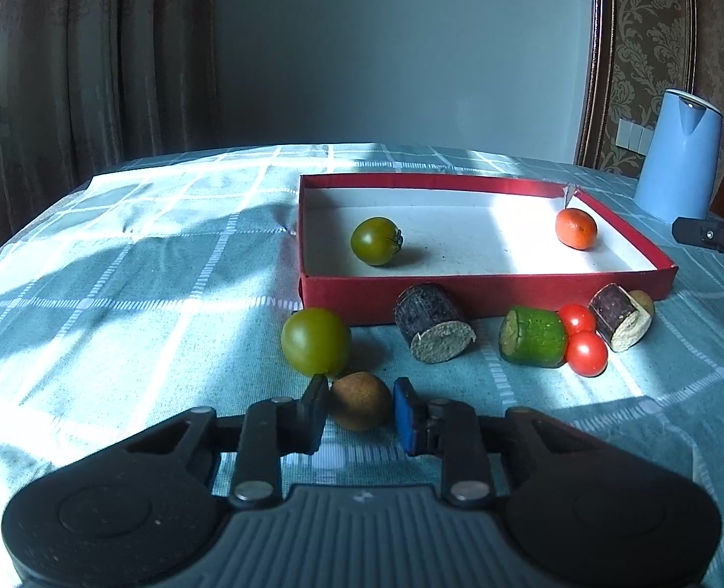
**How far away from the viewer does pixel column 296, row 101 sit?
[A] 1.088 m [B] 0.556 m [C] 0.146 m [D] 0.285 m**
A

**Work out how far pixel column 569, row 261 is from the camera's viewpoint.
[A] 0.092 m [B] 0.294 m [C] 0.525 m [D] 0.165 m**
B

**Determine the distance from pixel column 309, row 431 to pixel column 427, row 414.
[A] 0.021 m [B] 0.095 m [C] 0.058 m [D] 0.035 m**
D

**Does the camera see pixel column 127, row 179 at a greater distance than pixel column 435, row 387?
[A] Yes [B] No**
A

